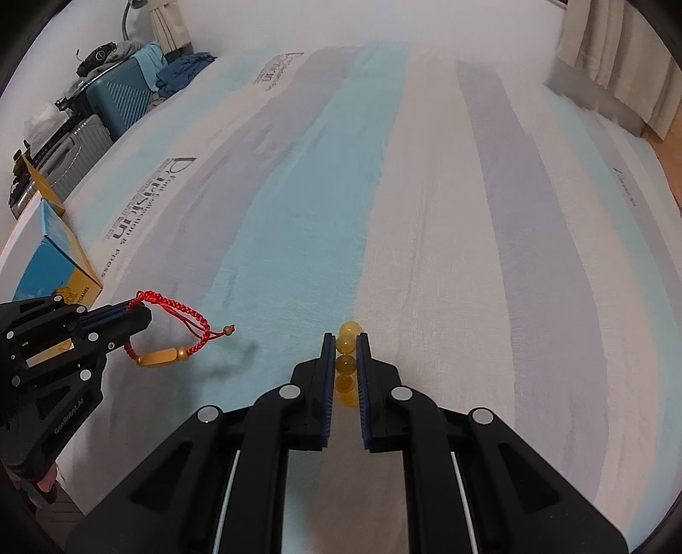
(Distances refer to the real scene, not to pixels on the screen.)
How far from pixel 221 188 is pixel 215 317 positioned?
0.649 ft

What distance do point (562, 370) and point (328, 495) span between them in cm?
23.8

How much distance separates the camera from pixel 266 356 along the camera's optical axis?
0.20 m

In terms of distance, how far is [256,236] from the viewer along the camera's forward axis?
0.27 metres

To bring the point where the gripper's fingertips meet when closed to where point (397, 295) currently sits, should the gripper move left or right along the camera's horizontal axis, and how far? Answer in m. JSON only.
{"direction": "right", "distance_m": 0.042}

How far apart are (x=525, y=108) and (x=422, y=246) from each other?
60.9 cm

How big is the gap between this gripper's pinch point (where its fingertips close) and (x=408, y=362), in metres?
0.09

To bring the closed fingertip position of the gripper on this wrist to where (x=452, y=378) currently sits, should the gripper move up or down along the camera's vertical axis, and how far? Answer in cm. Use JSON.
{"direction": "down", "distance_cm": 4.5}

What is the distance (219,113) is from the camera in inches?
18.57

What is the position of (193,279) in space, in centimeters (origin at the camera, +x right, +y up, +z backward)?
(-16.3, -0.2, -24.3)

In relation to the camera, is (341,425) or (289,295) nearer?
(341,425)

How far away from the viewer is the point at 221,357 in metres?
0.20

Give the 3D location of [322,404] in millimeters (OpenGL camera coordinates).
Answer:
(-8, -37, -71)

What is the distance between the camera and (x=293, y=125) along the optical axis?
406mm

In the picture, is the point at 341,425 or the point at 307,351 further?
the point at 307,351

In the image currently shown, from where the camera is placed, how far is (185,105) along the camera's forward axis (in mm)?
537

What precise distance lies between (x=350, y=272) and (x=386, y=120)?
1.068ft

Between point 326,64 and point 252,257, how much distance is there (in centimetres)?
66.7

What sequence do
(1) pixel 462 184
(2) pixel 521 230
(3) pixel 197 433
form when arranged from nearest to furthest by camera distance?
(3) pixel 197 433, (2) pixel 521 230, (1) pixel 462 184

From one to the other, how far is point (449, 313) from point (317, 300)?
11.9 centimetres

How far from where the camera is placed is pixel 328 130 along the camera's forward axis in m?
0.39

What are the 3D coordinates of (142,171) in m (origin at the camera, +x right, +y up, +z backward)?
(-0.421, 0.217, -0.380)

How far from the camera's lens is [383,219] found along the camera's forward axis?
0.28 meters

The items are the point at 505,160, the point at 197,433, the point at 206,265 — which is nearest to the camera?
the point at 197,433

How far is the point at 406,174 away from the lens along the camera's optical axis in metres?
0.33

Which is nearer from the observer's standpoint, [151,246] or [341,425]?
[341,425]

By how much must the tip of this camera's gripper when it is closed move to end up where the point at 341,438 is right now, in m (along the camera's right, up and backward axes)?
(-0.006, -0.082, -0.039)
